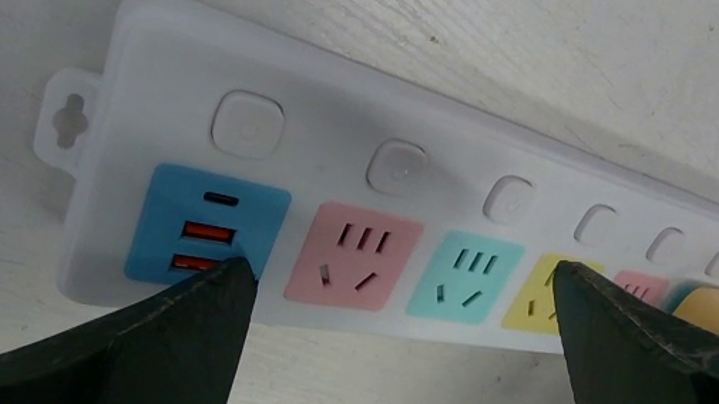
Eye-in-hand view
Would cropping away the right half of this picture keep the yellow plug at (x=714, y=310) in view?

no

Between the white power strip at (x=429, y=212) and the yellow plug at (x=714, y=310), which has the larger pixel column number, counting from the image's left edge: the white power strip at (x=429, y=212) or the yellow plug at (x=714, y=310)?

the yellow plug

